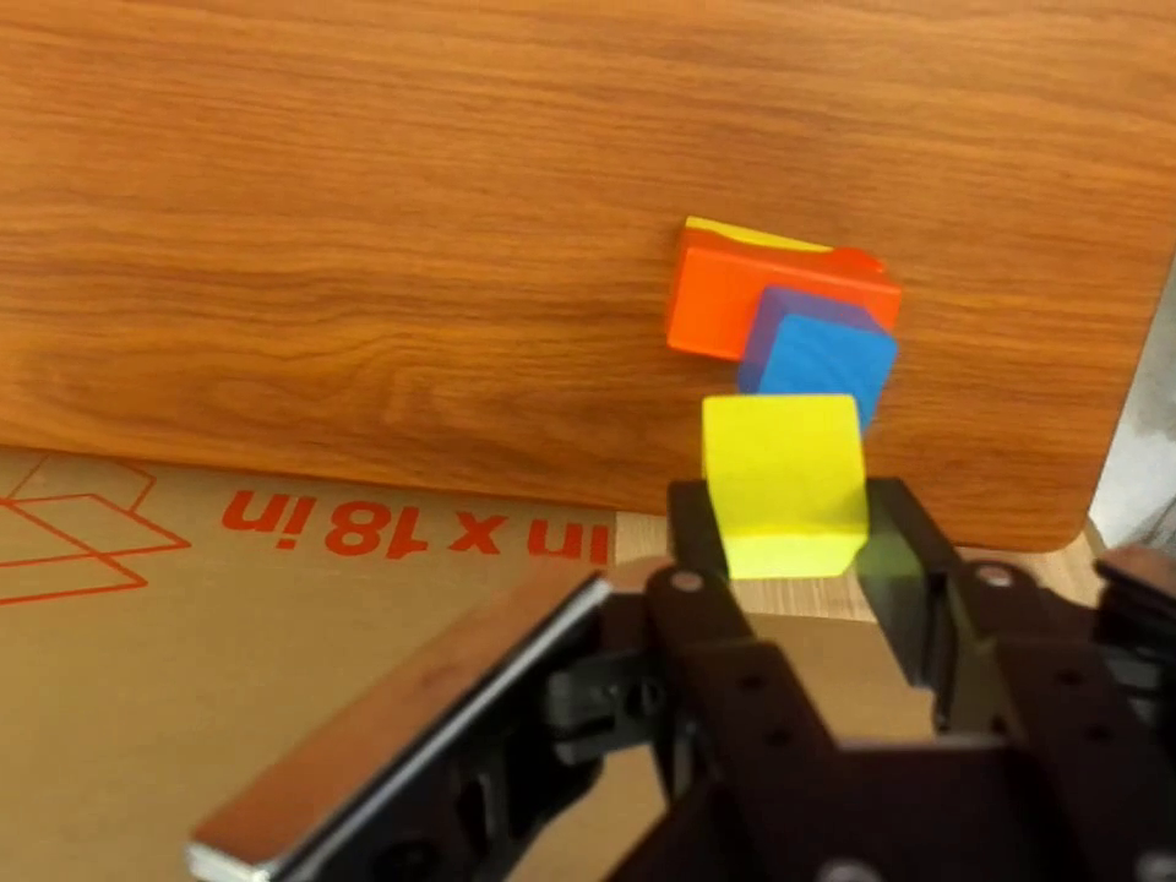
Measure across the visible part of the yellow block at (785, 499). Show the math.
True span: about 3.6 cm
Opposite edges: (783, 396), (787, 577)
Span in the image = sqrt((787 - 783)^2 + (577 - 396)^2) = 181 px
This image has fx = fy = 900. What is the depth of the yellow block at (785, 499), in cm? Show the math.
Distance from the camera = focal length * true span / span in the image = 900 * 3.6 / 181 = 17.9 cm
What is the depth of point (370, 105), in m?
0.313
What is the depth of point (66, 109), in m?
0.314
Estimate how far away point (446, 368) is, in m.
0.351
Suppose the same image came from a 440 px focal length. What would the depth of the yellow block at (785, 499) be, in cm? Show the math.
Distance from the camera = focal length * true span / span in the image = 440 * 3.6 / 181 = 8.8 cm
